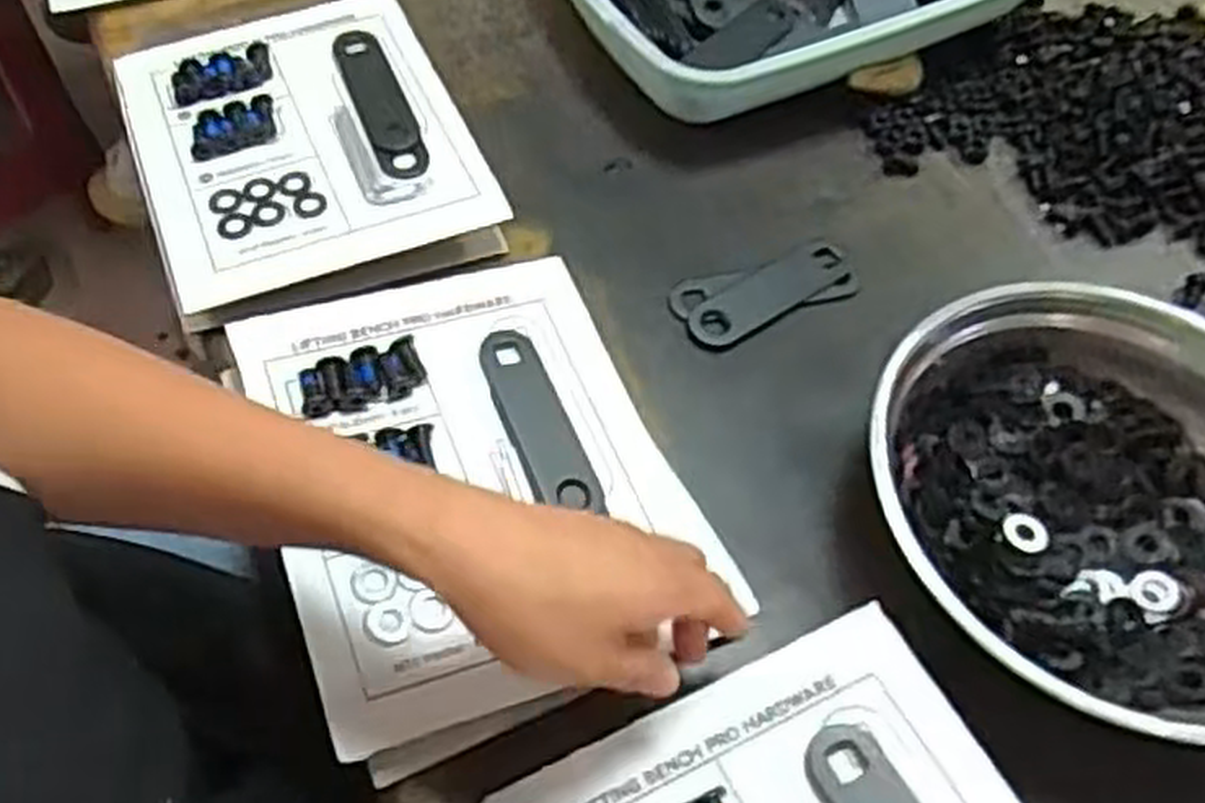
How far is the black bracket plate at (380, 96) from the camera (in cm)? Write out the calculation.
Edges: (351, 31), (412, 181)
True size ≈ 9.8 cm
Apparent size = √((412 - 351)² + (181 - 31)²) = 162 px
Focal length ≈ 1080 px
Depth = focal length × true size / apparent size = 1080 × 9.8 / 162 = 65.3 cm
